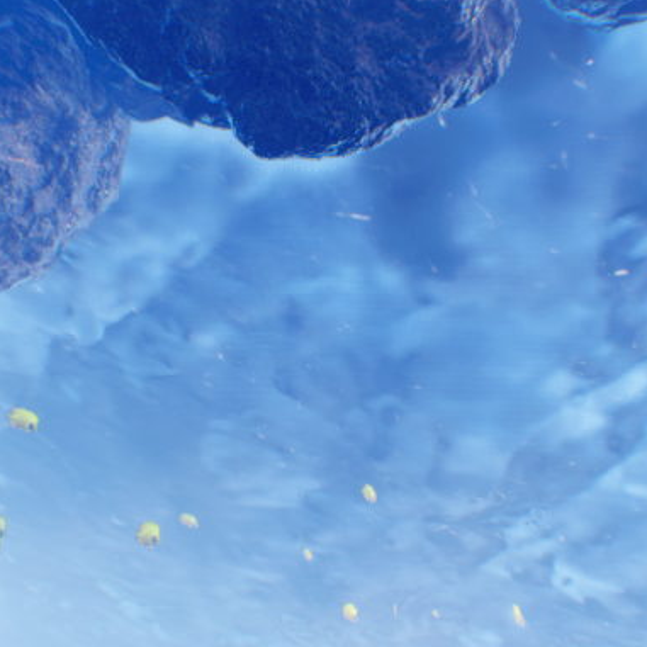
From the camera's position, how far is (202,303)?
1258 cm

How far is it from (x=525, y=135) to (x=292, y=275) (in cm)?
506

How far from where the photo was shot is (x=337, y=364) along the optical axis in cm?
1268

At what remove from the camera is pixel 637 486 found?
12.6m

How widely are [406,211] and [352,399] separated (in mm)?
5350

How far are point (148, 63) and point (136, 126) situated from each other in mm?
4566

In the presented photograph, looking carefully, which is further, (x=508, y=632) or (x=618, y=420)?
(x=508, y=632)

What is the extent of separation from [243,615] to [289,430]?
1636 cm

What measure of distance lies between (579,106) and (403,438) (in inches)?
337

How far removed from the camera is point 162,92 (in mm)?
6231

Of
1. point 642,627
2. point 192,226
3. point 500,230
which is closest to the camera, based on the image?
point 500,230

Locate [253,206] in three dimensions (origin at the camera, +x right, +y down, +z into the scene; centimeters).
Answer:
(-132, -219, 1052)

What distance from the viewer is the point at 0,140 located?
743 centimetres

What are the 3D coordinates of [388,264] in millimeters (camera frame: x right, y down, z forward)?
(1236, -1104, 10525)

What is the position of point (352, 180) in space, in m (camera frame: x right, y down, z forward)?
(0.50, -2.44, 9.63)

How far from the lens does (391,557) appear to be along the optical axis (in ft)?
59.3

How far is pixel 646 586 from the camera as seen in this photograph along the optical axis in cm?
1515

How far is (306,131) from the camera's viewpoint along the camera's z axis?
19.0 ft

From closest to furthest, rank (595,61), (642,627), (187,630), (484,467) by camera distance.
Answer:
(595,61), (484,467), (642,627), (187,630)

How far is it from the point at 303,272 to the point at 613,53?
6.21 meters

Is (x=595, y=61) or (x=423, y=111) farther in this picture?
(x=595, y=61)

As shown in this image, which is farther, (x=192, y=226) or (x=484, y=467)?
(x=484, y=467)

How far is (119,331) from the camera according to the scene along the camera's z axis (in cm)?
1409
